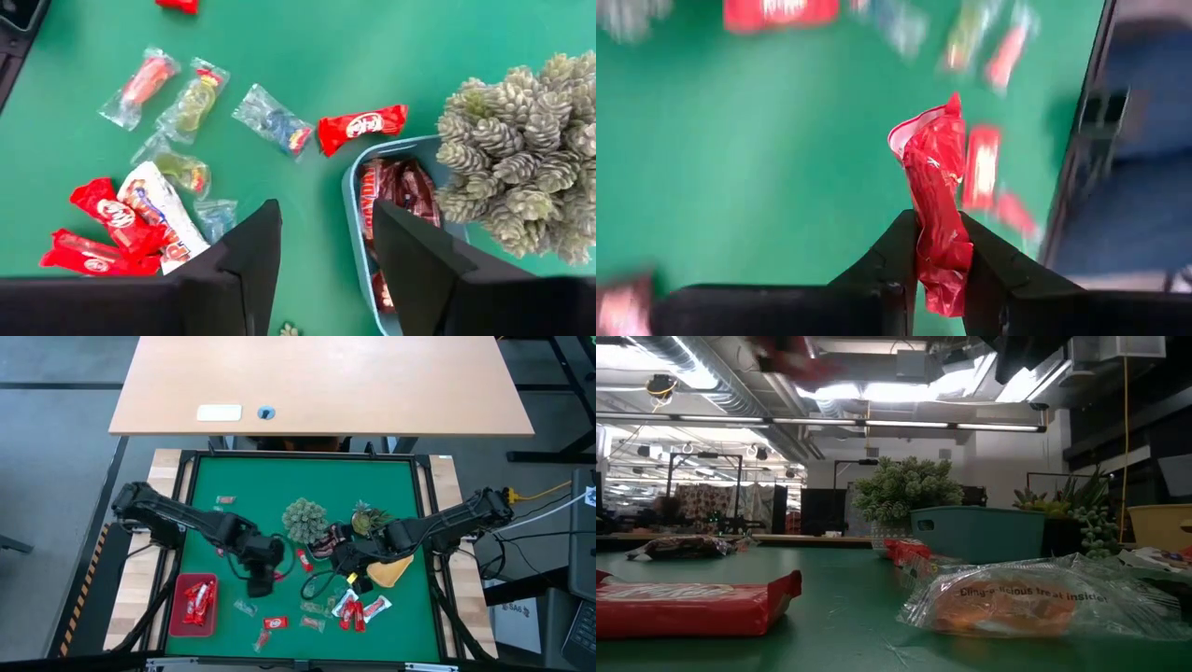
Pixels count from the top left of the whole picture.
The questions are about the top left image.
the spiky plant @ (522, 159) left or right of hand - Right
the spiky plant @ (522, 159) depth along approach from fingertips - 0.08 m
